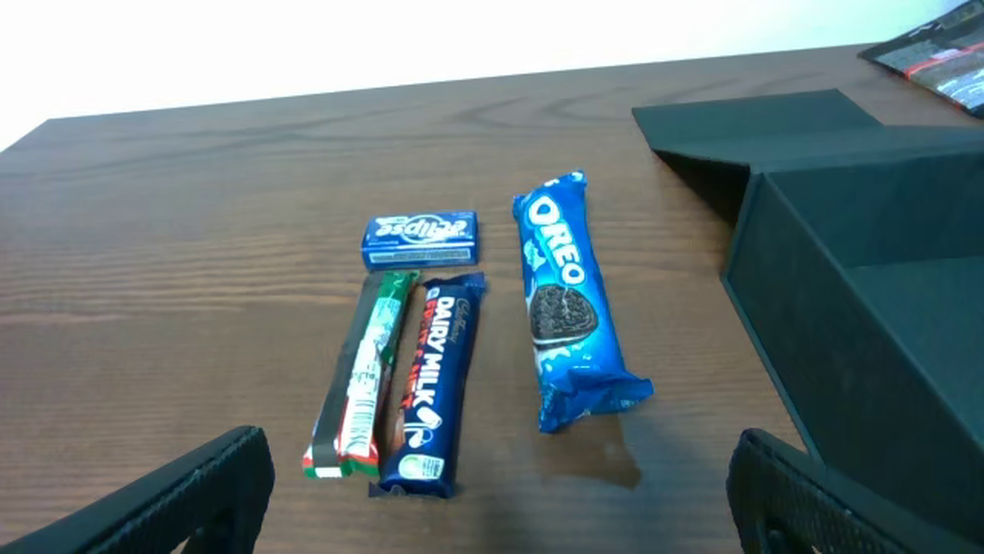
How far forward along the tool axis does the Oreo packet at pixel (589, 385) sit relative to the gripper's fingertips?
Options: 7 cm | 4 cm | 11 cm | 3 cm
11 cm

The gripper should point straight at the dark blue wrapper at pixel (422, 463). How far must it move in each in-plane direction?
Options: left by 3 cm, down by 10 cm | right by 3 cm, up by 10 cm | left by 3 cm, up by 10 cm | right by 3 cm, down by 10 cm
left by 3 cm, down by 10 cm

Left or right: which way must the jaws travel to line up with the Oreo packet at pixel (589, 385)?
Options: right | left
right

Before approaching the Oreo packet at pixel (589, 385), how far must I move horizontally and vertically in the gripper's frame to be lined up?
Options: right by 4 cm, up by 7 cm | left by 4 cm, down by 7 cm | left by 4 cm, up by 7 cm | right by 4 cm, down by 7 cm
right by 4 cm, down by 7 cm

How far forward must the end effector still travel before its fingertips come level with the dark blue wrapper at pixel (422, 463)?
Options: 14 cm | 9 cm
9 cm

